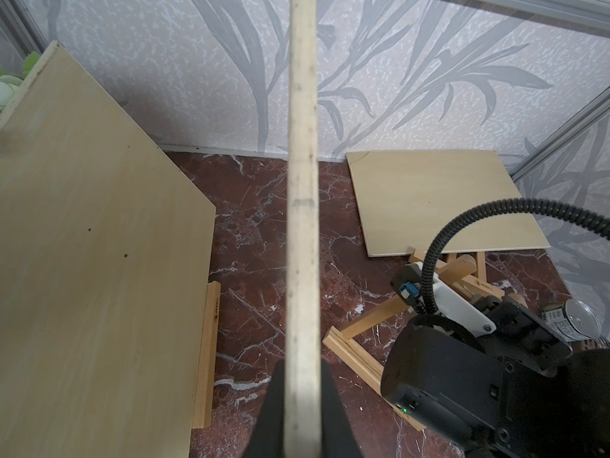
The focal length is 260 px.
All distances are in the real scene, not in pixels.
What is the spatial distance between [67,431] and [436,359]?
0.952 feet

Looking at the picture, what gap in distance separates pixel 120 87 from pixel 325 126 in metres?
0.45

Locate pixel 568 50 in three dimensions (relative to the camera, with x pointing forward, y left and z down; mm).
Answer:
(540, -548, -348)

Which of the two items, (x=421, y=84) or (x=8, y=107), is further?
(x=421, y=84)

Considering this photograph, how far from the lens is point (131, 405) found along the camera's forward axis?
0.26 m

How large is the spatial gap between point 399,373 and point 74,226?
303mm

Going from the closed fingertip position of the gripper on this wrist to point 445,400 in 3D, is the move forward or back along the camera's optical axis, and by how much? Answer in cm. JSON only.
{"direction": "forward", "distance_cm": 6.2}

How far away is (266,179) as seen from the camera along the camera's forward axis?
0.62 m

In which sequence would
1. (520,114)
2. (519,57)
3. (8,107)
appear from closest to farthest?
(8,107) → (519,57) → (520,114)

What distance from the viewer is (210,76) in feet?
1.68

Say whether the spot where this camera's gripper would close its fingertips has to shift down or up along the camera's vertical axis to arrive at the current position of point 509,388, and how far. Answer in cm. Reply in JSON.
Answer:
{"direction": "down", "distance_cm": 4.1}

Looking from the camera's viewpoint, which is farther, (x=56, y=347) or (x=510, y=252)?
(x=510, y=252)

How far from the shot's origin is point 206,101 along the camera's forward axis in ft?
1.83

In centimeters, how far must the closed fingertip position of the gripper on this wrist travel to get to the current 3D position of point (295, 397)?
3.3

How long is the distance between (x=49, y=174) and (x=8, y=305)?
0.347 ft

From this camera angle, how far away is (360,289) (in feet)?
1.78

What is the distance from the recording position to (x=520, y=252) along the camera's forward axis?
2.234 feet

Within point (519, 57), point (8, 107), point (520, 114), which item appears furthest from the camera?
point (520, 114)

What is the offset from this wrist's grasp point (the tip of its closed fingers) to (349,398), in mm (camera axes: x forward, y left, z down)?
(349, -77, 223)

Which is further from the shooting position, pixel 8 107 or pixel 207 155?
pixel 207 155

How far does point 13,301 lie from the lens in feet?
0.61

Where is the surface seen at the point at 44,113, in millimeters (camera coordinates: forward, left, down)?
(226, 234, -97)

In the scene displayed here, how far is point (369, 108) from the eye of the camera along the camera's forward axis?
61.4cm

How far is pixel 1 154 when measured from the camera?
0.631ft

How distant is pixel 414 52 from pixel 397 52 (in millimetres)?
36

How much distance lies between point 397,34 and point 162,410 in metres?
0.67

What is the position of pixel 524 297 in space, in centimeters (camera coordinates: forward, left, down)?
(61.7, -52.0, 15.2)
